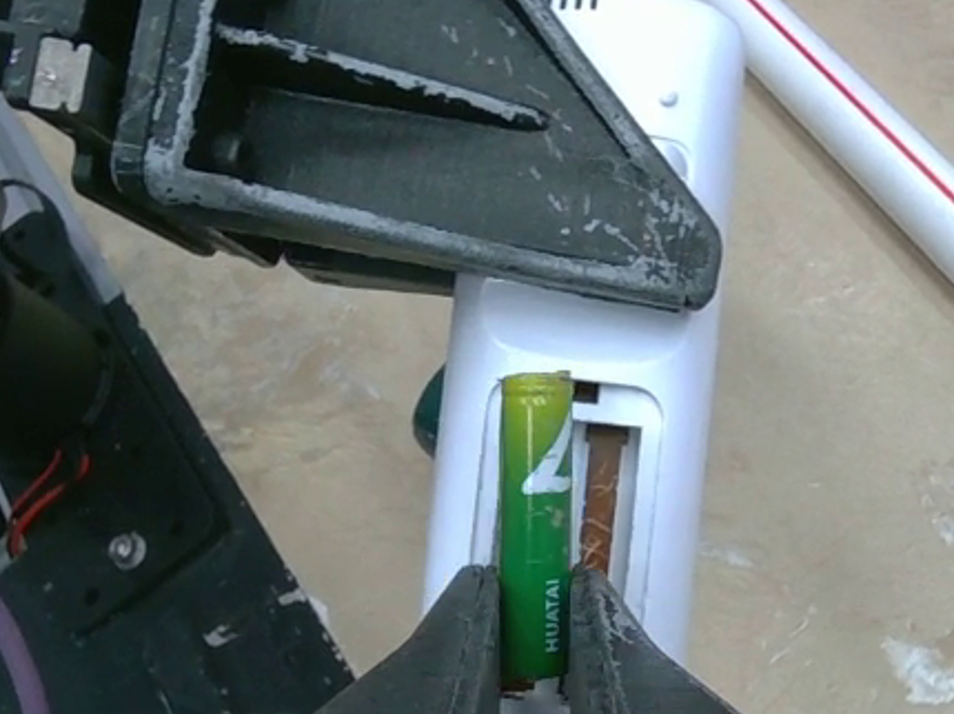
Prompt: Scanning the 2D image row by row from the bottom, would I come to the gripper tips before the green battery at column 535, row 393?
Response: Yes.

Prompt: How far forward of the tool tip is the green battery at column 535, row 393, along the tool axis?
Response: 15mm.

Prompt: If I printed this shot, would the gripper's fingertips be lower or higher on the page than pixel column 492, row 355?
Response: Lower.

